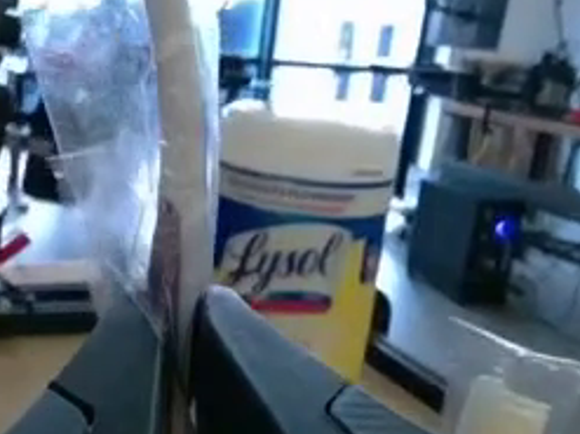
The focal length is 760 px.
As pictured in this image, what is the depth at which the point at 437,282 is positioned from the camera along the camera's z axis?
354.5 cm

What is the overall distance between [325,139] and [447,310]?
9.806 feet

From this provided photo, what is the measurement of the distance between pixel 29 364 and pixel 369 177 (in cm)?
28.7

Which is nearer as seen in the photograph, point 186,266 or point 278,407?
point 278,407

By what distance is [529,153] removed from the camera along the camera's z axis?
12.429 feet

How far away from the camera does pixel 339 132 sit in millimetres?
437

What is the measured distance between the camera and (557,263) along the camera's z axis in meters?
3.704

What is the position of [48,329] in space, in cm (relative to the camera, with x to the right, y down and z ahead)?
(-19.6, 9.2, 60.1)

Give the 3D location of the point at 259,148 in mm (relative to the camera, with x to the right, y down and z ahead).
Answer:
(-18, -38, 437)

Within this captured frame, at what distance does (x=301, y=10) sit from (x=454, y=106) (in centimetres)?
155.8

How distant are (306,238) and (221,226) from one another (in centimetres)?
5.1

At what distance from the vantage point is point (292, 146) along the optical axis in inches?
17.02

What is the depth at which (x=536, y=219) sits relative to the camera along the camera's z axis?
3615mm

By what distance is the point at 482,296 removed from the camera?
137.14 inches

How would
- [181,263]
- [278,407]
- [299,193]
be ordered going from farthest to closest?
1. [299,193]
2. [181,263]
3. [278,407]

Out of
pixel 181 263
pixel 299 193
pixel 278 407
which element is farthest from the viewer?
pixel 299 193

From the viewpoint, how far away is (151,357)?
3.25 inches

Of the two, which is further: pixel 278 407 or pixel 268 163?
pixel 268 163

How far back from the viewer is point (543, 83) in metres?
3.815

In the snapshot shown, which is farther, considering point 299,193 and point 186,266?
point 299,193

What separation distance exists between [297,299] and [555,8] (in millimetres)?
5413

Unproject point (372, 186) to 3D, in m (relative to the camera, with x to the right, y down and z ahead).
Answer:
(0.043, -0.017, 0.446)

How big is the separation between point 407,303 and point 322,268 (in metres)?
2.924
